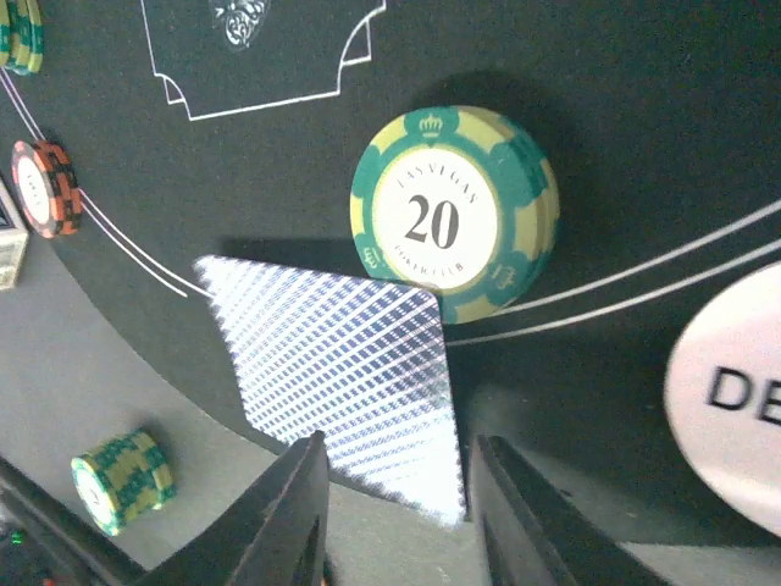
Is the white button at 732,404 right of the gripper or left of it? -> right
